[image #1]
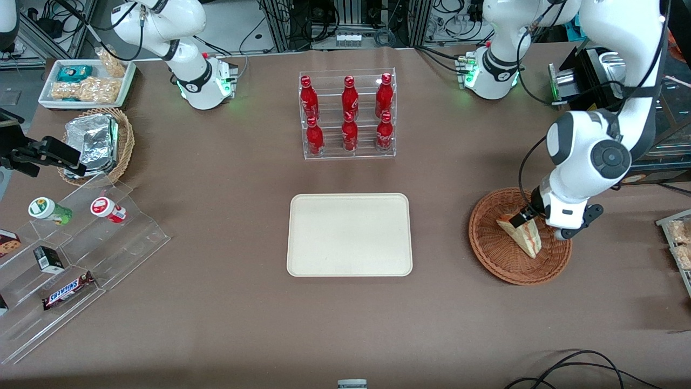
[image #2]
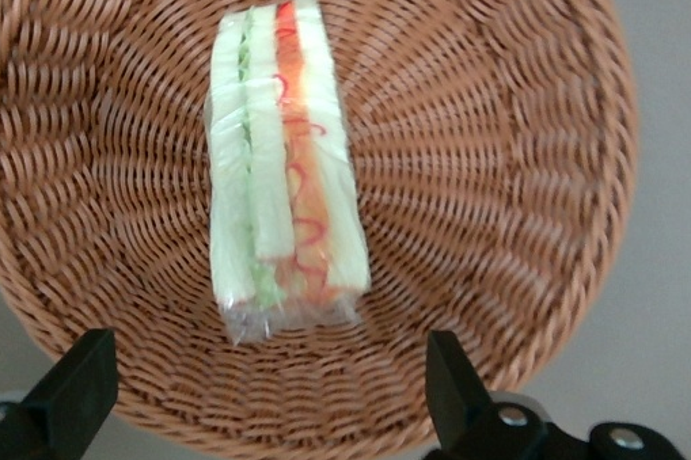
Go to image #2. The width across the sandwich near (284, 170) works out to 5 cm.
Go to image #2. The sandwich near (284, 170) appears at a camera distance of 17 cm.
